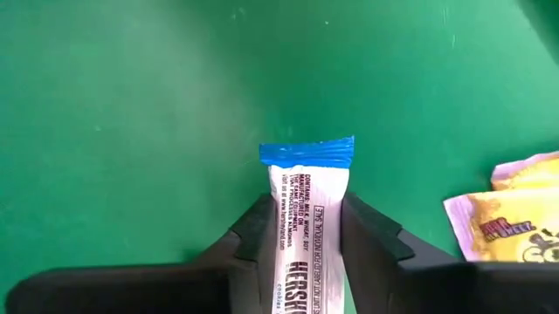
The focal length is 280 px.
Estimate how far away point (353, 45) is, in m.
0.126
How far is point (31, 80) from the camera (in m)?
0.127
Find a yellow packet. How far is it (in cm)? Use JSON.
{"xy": [530, 174], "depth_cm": 12.4}
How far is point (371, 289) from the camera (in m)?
0.072
